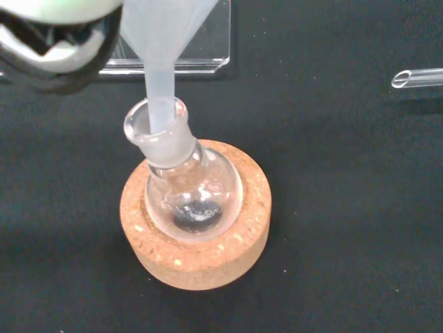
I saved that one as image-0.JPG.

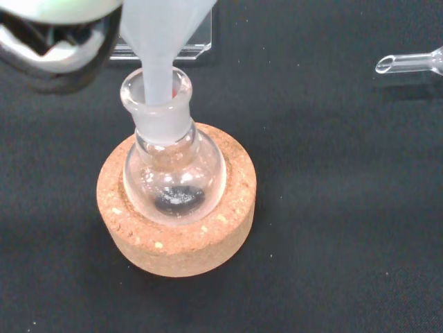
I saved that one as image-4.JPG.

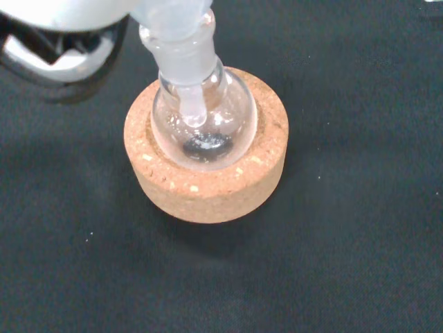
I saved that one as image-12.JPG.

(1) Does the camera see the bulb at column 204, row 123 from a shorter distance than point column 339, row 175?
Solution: yes
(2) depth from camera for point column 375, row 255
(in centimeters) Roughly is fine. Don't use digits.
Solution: twenty centimetres
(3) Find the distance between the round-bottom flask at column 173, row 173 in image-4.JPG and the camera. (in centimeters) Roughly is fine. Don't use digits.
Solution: twenty centimetres
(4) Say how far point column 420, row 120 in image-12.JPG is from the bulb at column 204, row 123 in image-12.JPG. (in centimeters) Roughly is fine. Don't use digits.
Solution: thirteen centimetres
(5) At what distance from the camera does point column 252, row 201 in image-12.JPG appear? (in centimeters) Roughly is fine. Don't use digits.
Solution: twenty centimetres
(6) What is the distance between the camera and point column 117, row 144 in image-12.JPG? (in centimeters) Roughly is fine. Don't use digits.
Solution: twenty-four centimetres
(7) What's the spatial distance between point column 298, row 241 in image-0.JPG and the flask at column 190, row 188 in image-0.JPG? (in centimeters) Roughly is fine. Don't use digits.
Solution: eight centimetres
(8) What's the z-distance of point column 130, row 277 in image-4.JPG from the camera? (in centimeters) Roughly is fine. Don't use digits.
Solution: twenty-two centimetres
